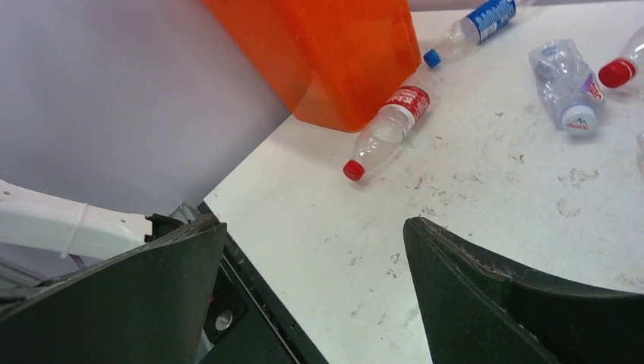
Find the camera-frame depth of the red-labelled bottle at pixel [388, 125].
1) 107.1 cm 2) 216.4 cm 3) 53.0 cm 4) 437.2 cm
3
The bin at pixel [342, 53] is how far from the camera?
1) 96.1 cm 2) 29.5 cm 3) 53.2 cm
3
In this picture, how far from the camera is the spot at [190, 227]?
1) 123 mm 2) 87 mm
1
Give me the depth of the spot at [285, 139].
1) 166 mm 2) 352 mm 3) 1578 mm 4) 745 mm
4
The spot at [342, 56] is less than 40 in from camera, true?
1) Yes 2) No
1
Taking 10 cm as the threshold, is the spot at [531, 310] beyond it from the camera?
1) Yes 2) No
2
